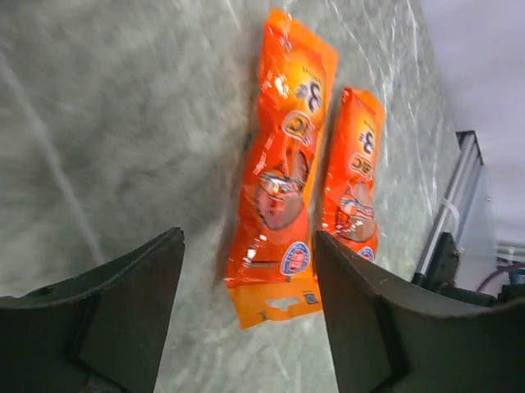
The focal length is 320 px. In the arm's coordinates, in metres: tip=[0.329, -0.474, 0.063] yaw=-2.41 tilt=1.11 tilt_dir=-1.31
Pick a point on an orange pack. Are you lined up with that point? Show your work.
Orange pack: at (271, 270)
Going straight down, the gripper lands at: (199, 231)
Gap right in the picture ~ 0.037 m
Gap up in the picture ~ -0.023 m
Picture right, in the arm's axes = (cos(yaw), sin(yaw)) = (cos(-2.41), sin(-2.41)) = (-0.744, -0.668)
Picture up, in the arm's axes = (-sin(yaw), cos(yaw)) = (0.668, -0.744)
Move = gap right * picture right + gap up * picture up = 0.037 * (-0.744, -0.668) + (-0.023) * (0.668, -0.744) = (-0.043, -0.008) m
Goal = tip + move = (0.329, -0.474) + (-0.043, -0.008) = (0.286, -0.482) m
Length of the move = sqrt((-0.043)**2 + (-0.008)**2) = 0.044 m
Lined up (within 0.02 m)? 0.044 >= 0.02, so no
